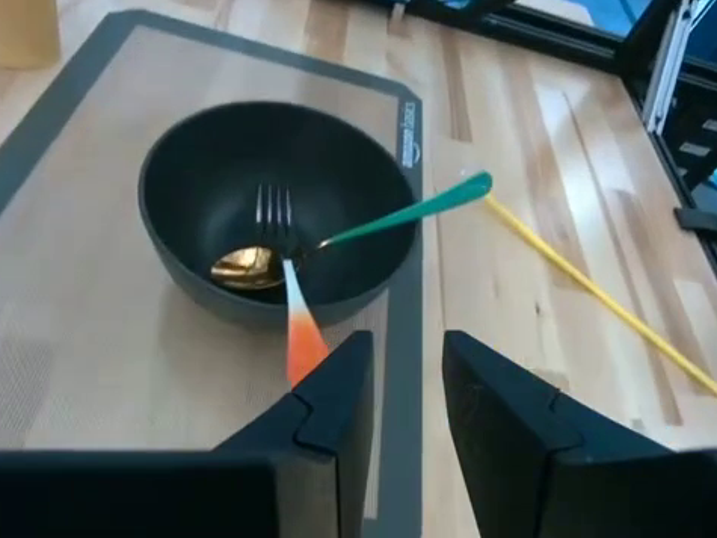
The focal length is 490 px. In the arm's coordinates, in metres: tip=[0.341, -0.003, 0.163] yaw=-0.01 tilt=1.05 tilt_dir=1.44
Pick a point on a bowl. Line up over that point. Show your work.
Bowl: at (189, 186)
Where the gripper would land: (315, 528)
Gap right in the picture ~ -0.096 m
Gap up in the picture ~ 0.170 m
Picture right, in the arm's axes = (cos(yaw), sin(yaw)) = (cos(-0.01), sin(-0.01)) = (1.000, -0.010)
Picture up, in the arm's axes = (-sin(yaw), cos(yaw)) = (0.010, 1.000)
Move = gap right * picture right + gap up * picture up = -0.096 * (1.000, -0.010) + 0.170 * (0.010, 1.000) = (-0.094, 0.171) m
New position = tip + move = (0.341, -0.003) + (-0.094, 0.171) = (0.247, 0.168) m
Distance to move = sqrt((-0.094)**2 + 0.171**2) = 0.195 m
Already lined up (within 0.02 m)? 0.195 >= 0.02, so no
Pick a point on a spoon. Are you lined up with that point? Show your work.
Spoon: at (332, 242)
Where the gripper would land: (315, 528)
Gap right in the picture ~ -0.005 m, after correcting for the viewing angle (in raw pixels, the point is right of the landing spot)
Gap up in the picture ~ 0.157 m
Picture right, in the arm's axes = (cos(yaw), sin(yaw)) = (cos(-0.01), sin(-0.01)) = (1.000, -0.010)
Picture up, in the arm's axes = (-sin(yaw), cos(yaw)) = (0.010, 1.000)
Move = gap right * picture right + gap up * picture up = -0.005 * (1.000, -0.010) + 0.157 * (0.010, 1.000) = (-0.003, 0.157) m
New position = tip + move = (0.341, -0.003) + (-0.003, 0.157) = (0.338, 0.154) m
Distance to move = sqrt((-0.003)**2 + 0.157**2) = 0.157 m
Lined up (within 0.02 m)? 0.157 >= 0.02, so no
